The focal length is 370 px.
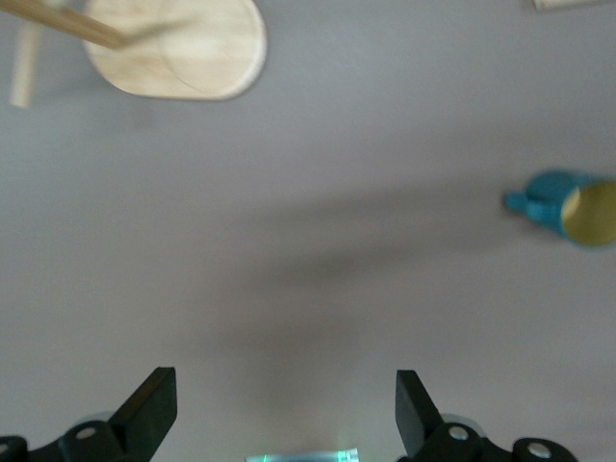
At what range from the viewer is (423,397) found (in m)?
0.126

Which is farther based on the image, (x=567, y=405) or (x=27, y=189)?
(x=567, y=405)

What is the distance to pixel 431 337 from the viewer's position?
0.552m

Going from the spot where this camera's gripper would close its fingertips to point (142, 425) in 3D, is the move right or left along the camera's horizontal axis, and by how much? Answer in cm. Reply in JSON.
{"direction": "left", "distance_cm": 4.4}

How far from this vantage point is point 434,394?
0.580 meters

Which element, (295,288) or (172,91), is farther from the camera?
(295,288)

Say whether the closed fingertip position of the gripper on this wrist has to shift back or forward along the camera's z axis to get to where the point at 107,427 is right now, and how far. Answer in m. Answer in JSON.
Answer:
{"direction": "back", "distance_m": 0.060}

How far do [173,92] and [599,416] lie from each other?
78.0 centimetres

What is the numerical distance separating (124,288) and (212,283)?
135 millimetres

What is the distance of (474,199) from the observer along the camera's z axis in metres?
0.490

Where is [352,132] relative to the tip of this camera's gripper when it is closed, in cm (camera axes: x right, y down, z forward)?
(6.3, -19.3, 31.0)

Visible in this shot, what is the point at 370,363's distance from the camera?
0.570 meters

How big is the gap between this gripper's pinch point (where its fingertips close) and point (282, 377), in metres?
0.454

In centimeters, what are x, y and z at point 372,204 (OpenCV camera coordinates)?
(8.2, -4.1, 49.9)

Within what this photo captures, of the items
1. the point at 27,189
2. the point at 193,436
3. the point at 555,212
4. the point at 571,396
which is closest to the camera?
the point at 555,212

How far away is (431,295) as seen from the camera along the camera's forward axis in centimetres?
53.3

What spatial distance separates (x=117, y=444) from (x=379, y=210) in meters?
0.435

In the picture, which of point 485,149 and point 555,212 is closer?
point 555,212

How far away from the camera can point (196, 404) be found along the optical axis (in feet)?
2.005

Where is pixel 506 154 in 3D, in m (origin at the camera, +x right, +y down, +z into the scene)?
(0.249, -0.103, 0.471)

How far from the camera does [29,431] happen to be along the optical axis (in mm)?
647

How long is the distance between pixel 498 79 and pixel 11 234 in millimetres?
697

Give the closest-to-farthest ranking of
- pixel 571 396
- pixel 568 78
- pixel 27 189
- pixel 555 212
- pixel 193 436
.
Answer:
pixel 555 212 < pixel 568 78 < pixel 27 189 < pixel 571 396 < pixel 193 436

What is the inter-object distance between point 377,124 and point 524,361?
0.414 meters

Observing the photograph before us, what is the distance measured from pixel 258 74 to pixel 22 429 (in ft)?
2.352

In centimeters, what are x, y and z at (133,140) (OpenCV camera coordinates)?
(-23.6, -12.6, 49.2)

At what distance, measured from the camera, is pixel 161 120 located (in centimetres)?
48.3
